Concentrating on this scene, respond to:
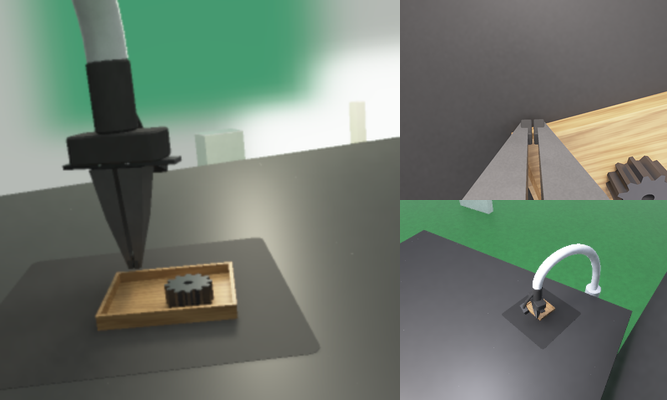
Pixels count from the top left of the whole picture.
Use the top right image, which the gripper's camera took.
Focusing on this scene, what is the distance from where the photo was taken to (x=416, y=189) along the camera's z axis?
0.158 metres

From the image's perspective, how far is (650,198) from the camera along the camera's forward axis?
13.7cm

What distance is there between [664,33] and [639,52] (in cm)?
1.8

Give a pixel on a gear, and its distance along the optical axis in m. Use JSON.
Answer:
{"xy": [637, 180], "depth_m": 0.130}

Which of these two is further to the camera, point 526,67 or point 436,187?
point 436,187

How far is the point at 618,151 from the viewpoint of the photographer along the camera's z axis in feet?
0.461

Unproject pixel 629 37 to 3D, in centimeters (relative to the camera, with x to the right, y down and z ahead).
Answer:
(6.0, -3.9, 10.8)

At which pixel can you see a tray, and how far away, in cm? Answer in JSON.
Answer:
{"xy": [609, 138], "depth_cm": 13.5}

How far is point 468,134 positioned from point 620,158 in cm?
12.4

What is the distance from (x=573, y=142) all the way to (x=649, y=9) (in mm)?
100

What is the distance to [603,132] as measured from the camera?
13.3 cm

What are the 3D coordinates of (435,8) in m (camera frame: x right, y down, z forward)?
(-0.056, -0.052, 0.100)

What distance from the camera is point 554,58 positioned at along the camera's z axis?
0.113m

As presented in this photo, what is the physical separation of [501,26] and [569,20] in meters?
0.041

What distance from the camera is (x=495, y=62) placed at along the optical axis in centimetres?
11.3

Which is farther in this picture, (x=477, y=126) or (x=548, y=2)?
(x=477, y=126)

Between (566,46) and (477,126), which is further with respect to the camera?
(477,126)

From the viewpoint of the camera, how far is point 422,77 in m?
0.116

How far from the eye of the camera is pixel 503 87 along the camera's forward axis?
0.394 feet
